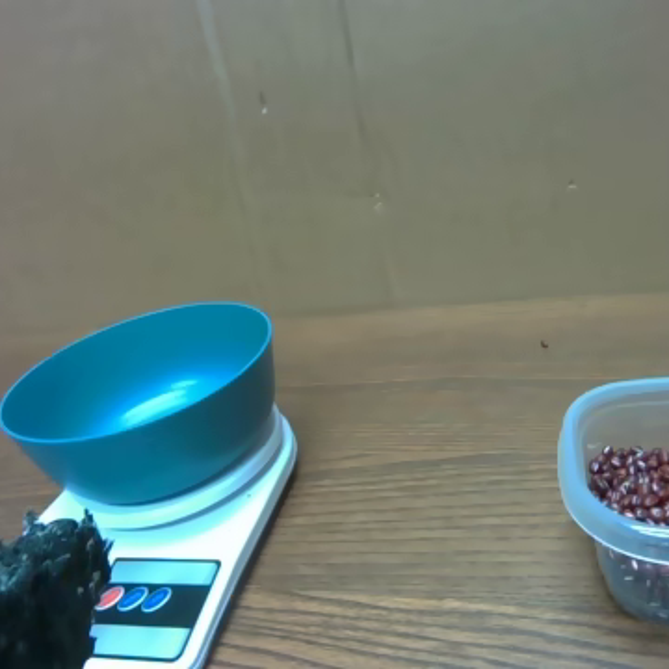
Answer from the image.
<question>Which side of the white scale @ column 183, row 537 would you tap to send it toward the middle of the picture, right or left?</question>
<answer>left</answer>
<question>Would turning the camera right swing it toward or away from the white scale @ column 183, row 537?</question>
<answer>away from</answer>
